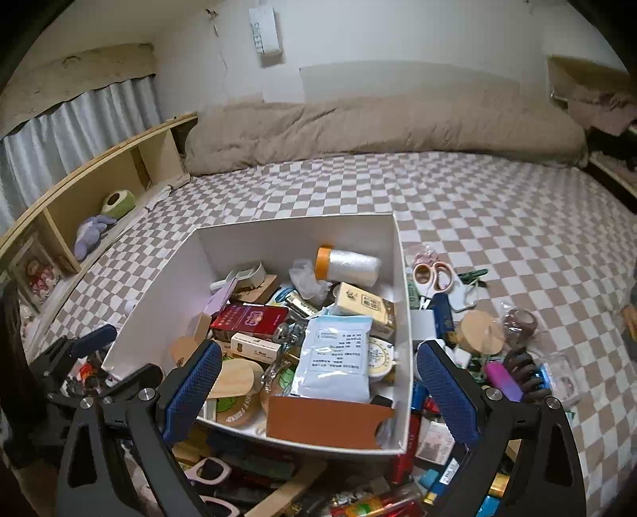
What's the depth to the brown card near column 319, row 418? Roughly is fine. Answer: It's about 7 inches away.
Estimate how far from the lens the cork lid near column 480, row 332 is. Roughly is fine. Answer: It's roughly 9 inches from the lens.
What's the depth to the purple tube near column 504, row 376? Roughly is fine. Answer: I'd say 7 inches.
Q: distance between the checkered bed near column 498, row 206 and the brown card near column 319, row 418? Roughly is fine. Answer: About 23 inches.
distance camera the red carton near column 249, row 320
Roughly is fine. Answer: Maybe 11 inches.
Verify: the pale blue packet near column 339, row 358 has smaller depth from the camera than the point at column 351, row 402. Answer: no
